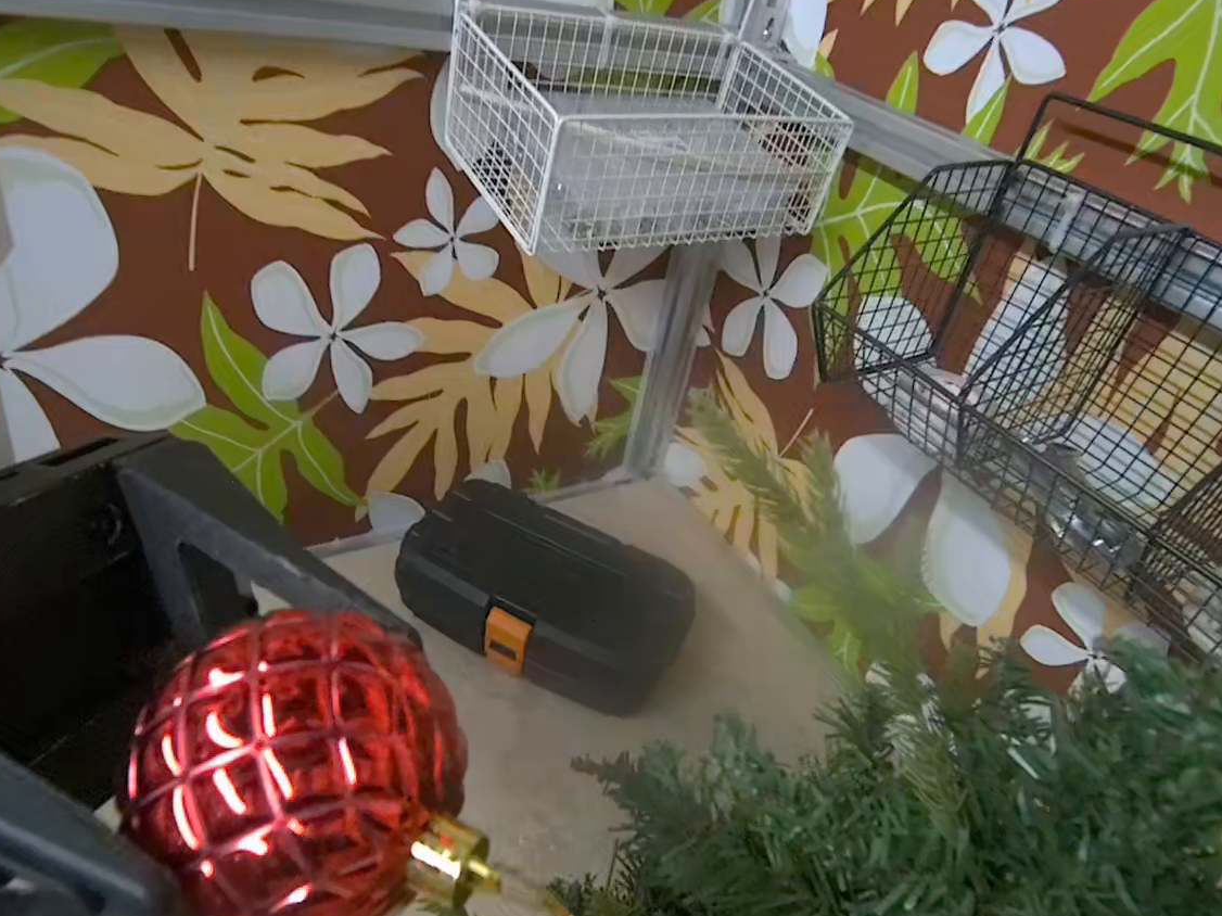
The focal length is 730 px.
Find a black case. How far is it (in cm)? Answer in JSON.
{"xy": [497, 551], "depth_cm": 62.7}
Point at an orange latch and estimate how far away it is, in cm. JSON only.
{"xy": [505, 628], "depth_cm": 58.8}
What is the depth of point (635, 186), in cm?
48.0
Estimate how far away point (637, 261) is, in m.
0.737
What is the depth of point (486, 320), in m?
0.690
